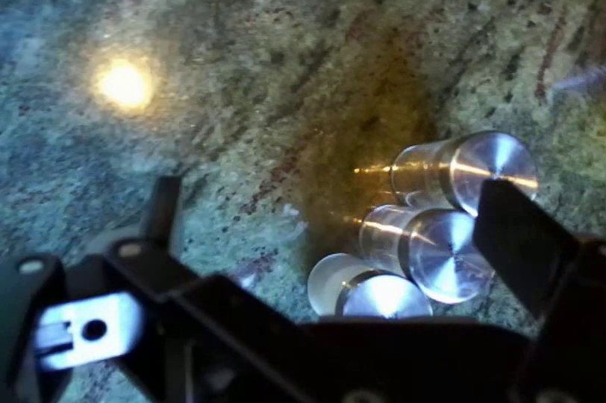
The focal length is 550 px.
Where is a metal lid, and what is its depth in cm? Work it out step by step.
Location: (451, 271)
Edges: (427, 211), (461, 301)
Size in pixels = √((461 - 427)² + (301 - 211)²) = 96 px
Physical size ≈ 4.5 cm
Depth = focal length · physical size / size in pixels = 550 · 4.5 / 96 = 25.8 cm
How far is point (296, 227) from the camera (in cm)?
35.0
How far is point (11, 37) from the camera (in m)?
0.35
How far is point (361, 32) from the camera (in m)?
0.36
